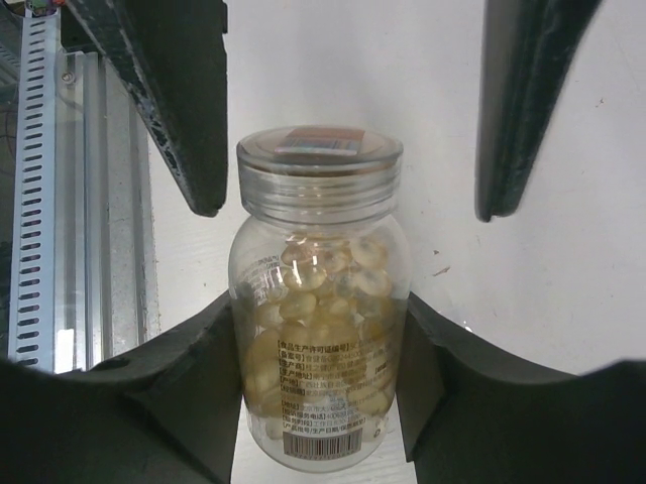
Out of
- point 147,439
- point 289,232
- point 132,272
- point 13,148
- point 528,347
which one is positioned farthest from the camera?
point 13,148

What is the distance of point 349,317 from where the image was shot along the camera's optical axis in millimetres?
95

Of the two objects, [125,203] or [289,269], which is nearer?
[289,269]

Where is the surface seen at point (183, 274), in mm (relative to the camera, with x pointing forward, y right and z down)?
(324, -117, 25)

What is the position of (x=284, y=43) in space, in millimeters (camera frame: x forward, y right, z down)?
(378, -39, -195)

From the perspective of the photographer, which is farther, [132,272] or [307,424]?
[132,272]

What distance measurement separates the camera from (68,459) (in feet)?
0.16

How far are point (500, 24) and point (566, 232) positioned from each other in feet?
0.95

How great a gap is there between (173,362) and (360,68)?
0.35 metres

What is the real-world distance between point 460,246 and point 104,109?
352 mm

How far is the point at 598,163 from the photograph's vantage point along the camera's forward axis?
0.33 meters

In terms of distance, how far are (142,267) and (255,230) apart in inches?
10.80

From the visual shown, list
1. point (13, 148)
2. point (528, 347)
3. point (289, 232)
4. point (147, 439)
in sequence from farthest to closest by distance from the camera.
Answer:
point (13, 148) → point (528, 347) → point (289, 232) → point (147, 439)

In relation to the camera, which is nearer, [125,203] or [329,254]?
[329,254]

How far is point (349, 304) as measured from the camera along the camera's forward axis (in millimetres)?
94

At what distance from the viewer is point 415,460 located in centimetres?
10.4

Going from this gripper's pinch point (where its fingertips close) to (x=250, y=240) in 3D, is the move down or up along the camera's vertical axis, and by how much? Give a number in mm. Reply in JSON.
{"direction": "up", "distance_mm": 19}

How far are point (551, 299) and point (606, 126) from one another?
166 millimetres

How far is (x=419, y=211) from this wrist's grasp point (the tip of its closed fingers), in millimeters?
202

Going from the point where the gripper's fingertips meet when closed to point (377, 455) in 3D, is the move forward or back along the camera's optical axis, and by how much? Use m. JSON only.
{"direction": "forward", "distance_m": 0.134}

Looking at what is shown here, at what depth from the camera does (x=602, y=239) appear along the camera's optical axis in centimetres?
31.5

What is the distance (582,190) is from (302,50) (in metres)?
0.28

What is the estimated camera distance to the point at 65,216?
0.35 meters

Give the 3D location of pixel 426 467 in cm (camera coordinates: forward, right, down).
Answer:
(9.4, 2.5, 5.4)

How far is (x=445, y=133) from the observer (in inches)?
13.61

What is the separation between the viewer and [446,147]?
0.34 meters

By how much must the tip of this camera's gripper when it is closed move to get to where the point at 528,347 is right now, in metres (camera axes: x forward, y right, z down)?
(0.148, 0.157, 0.061)
